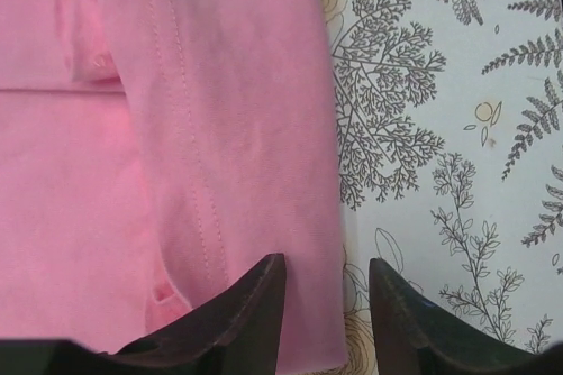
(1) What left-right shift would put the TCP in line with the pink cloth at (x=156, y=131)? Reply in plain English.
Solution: It comes to 56 mm to the left.
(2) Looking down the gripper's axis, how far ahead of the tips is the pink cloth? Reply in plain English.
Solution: The pink cloth: 31 mm.
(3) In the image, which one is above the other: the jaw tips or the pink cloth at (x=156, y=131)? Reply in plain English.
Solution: In the image, the pink cloth at (x=156, y=131) is above the jaw tips.
